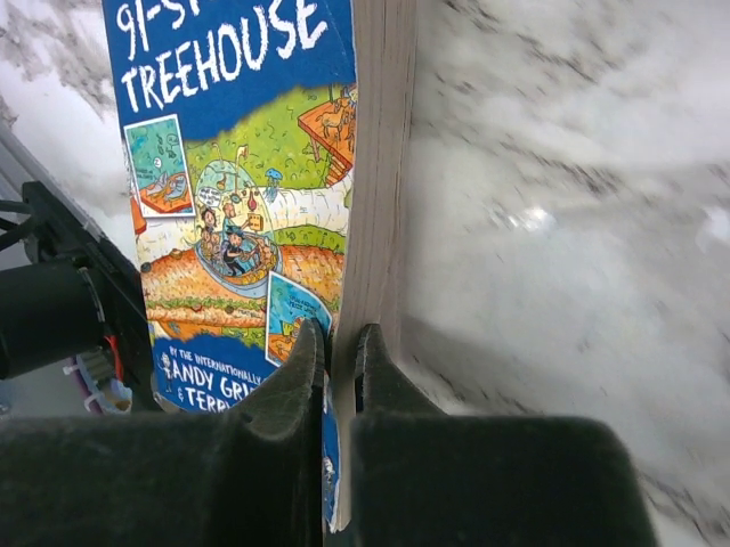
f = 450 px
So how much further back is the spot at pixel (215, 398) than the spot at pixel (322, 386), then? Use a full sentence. The difference in camera distance, the spot at pixel (215, 398) minus the spot at pixel (322, 386), is 10 centimetres.
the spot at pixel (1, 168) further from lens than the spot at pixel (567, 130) yep
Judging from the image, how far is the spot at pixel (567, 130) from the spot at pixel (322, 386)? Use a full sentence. The spot at pixel (567, 130) and the spot at pixel (322, 386) are 9 centimetres apart.
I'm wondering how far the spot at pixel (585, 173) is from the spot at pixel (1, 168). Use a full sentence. The real-world distance between the spot at pixel (1, 168) and the spot at pixel (585, 173) is approximately 42 centimetres.
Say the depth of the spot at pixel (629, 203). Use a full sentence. In camera coordinates, the spot at pixel (629, 203) has a depth of 11 centimetres.
